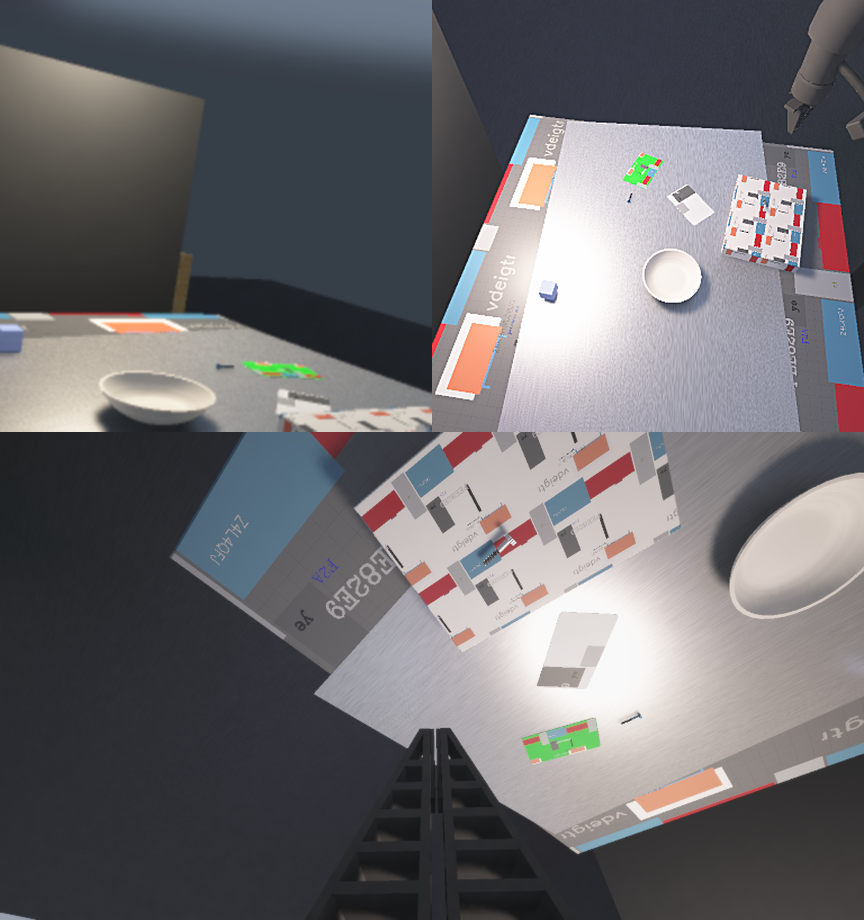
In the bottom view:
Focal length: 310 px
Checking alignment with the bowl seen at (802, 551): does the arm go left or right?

right

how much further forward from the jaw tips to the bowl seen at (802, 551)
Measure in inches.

6.8

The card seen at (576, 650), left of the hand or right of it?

right

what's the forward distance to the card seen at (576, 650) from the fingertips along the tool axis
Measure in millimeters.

176

